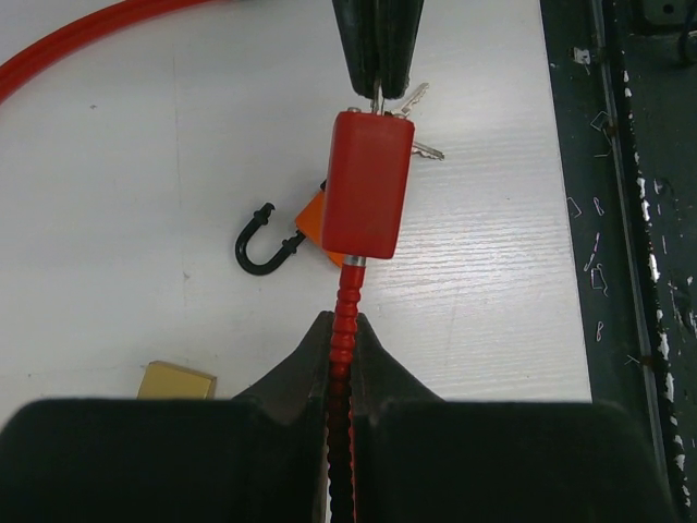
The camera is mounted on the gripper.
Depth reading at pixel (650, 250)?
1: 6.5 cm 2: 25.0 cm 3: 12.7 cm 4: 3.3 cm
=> 2
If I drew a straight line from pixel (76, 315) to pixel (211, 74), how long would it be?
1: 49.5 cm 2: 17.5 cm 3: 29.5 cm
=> 2
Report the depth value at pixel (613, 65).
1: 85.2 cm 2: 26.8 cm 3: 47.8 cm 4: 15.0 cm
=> 2
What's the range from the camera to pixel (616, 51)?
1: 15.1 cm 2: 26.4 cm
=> 2
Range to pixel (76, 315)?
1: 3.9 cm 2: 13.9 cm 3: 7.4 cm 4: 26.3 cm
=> 4
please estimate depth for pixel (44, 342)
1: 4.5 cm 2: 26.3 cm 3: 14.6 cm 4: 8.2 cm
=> 2
